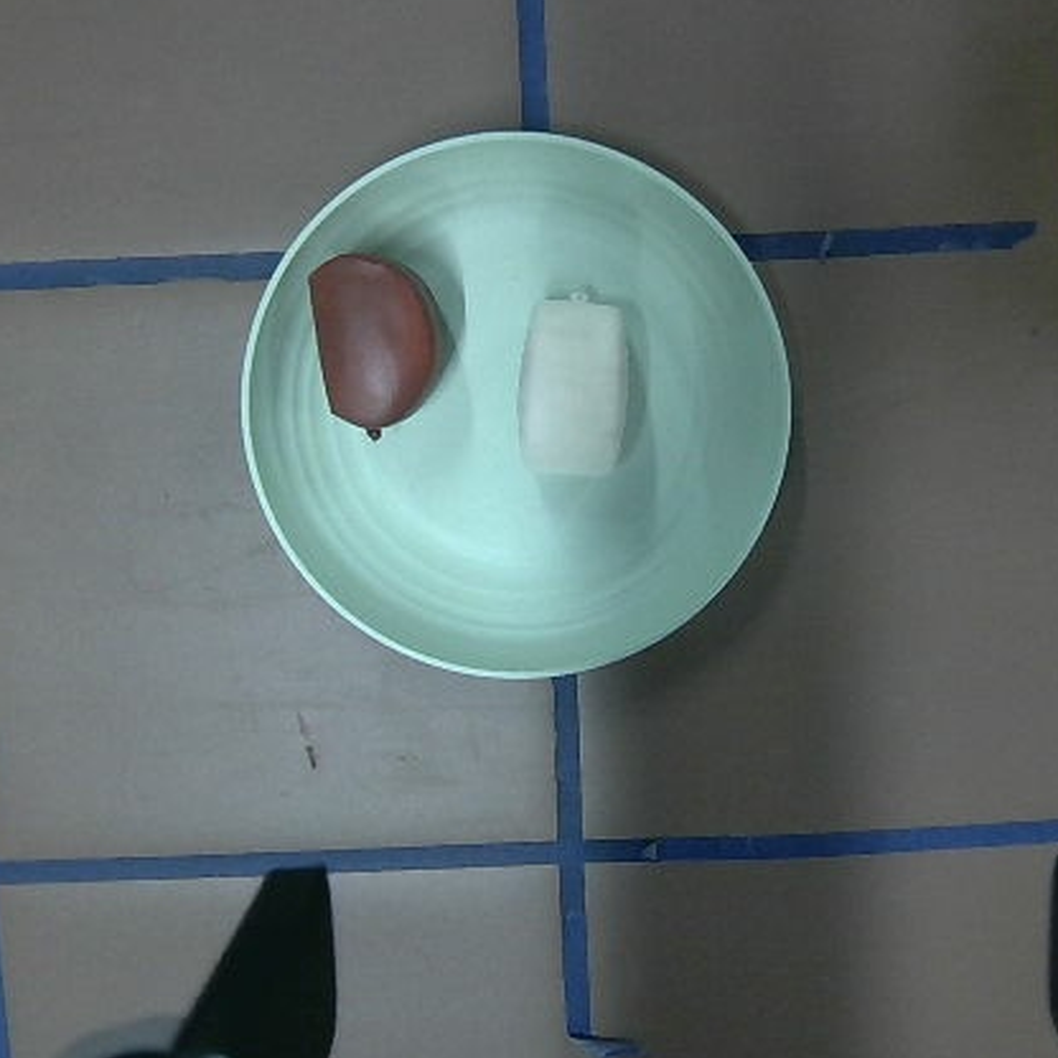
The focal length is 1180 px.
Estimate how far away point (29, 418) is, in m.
0.456
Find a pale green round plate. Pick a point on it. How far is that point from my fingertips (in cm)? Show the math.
Where the fingertips would meet: pixel (683, 895), depth: about 16.0 cm
Pale green round plate: pixel (487, 568), depth: about 45.9 cm
Forward = object depth - fingertip depth = 45.9 - 16.0 = 29.9 cm
Right of the fingertips: about -5.3 cm
Down from the fingertips: about -2.0 cm
Straight-line distance = sqrt(forward^2 + right^2 + down^2) = sqrt(29.9^2 + (-5.3)^2 + (-2.0)^2) = 30.4 cm
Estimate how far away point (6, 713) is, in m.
0.473
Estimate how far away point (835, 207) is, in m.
0.445
